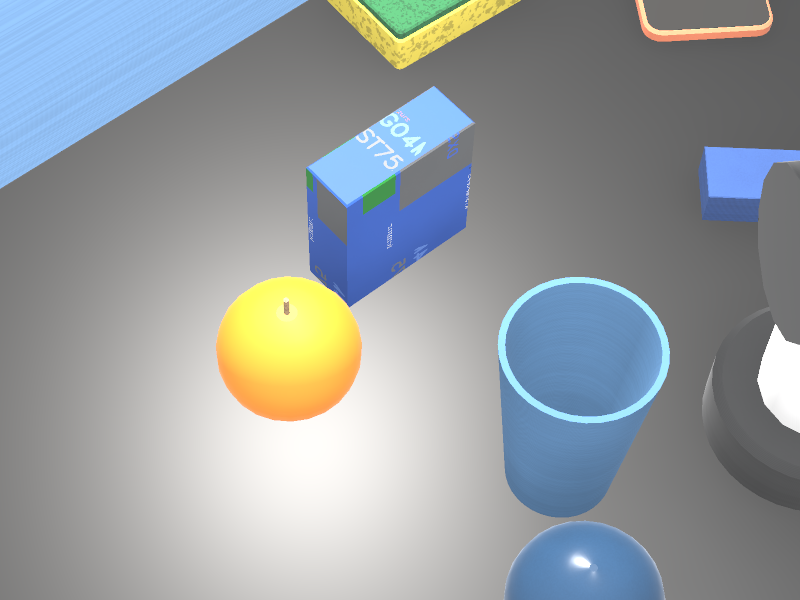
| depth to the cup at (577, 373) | 757 mm |
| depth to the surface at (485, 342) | 816 mm |
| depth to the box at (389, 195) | 775 mm |
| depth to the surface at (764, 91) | 907 mm |
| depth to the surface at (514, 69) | 911 mm |
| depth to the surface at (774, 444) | 749 mm |
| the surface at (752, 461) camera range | 753 mm |
